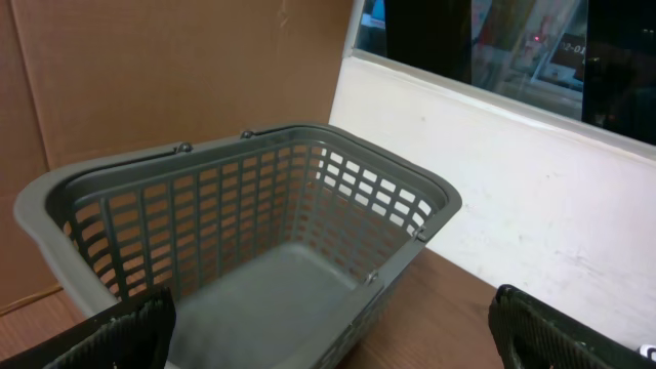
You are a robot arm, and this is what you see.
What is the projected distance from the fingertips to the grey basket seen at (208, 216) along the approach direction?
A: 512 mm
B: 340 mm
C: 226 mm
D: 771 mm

B: 340 mm

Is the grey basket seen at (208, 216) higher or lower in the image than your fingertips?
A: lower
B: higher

B: higher

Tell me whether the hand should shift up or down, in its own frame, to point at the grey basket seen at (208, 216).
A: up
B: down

B: down

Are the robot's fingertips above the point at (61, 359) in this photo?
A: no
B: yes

B: yes

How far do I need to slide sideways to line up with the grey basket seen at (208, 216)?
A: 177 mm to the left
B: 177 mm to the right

A: 177 mm to the left

